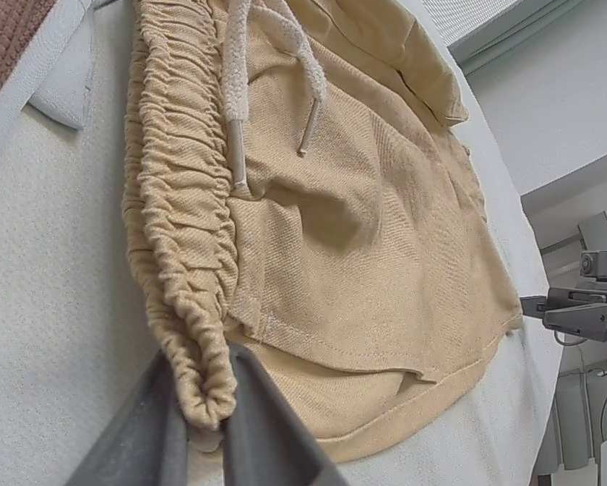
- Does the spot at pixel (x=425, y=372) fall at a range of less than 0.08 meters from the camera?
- No
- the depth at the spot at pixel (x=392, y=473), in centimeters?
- I'd say 15.7 centimeters.
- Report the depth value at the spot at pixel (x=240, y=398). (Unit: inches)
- I'd estimate 2.8 inches.
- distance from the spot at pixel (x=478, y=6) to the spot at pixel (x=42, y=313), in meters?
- approx 2.195 meters
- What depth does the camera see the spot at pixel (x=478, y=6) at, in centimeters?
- Maybe 164.6 centimeters.
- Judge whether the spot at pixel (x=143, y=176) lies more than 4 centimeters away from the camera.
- Yes
